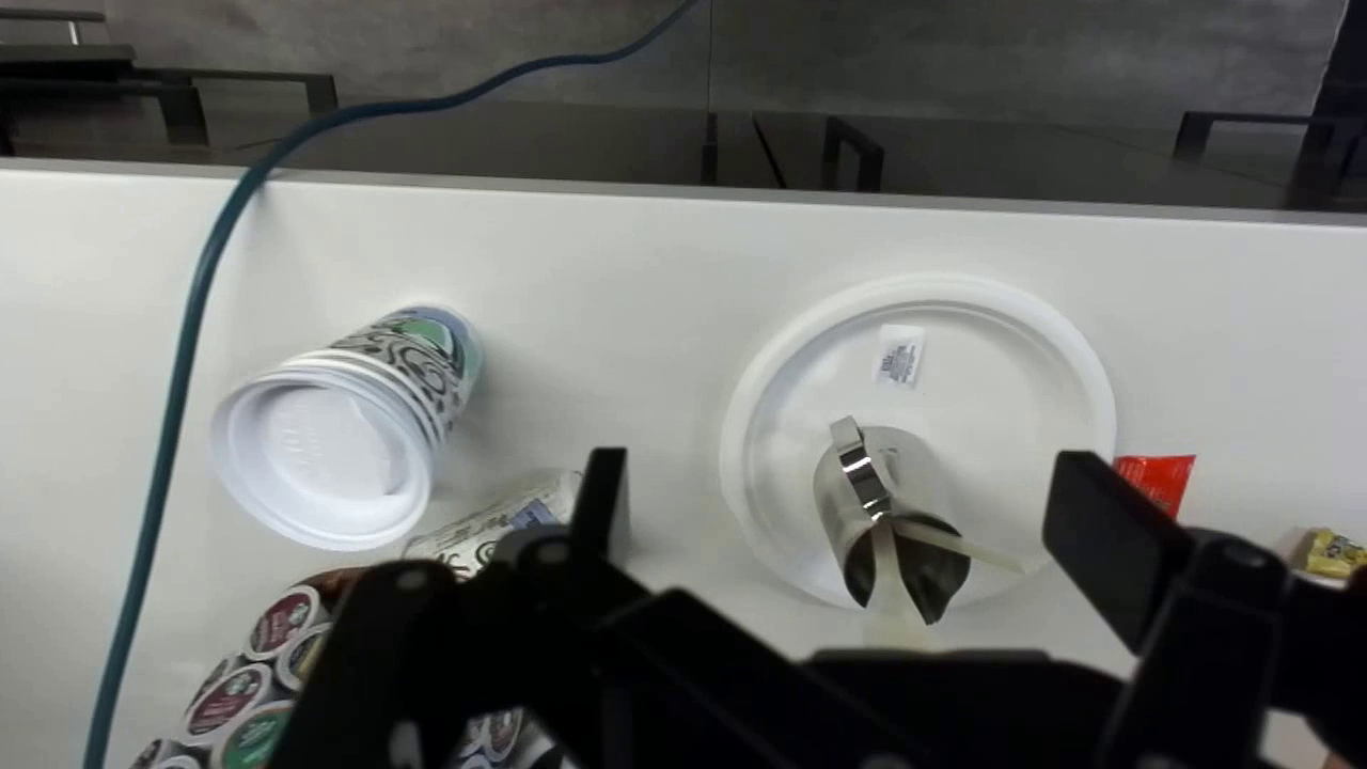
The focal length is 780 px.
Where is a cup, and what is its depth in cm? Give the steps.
Position in the image: (334, 425)
Endpoints: (322, 348), (404, 533)
Span in the image = √((404 − 322)² + (533 − 348)²) = 202 px
Physical span ≈ 8.8 cm
Depth = focal length × physical span ÷ span in the image = 780 × 8.8 ÷ 202 = 34.0 cm
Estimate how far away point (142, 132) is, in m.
0.742
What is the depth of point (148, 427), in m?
0.488
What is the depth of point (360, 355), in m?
0.346
